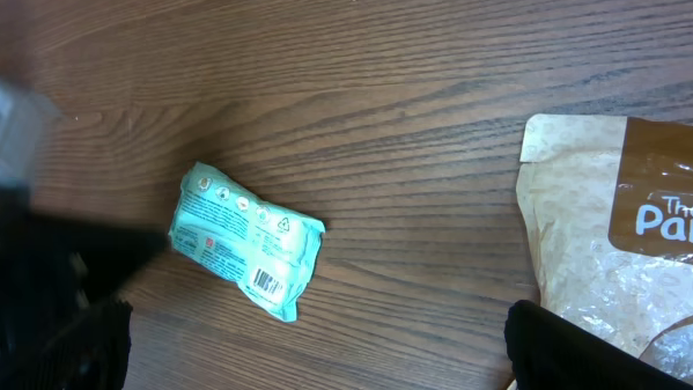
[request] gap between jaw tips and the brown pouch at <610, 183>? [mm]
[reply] approximately 176 millimeters
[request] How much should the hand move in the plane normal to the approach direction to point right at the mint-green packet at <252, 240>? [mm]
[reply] 57 millimeters to the left, then 85 millimeters down
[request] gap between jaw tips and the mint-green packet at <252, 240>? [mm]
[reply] approximately 193 millimeters
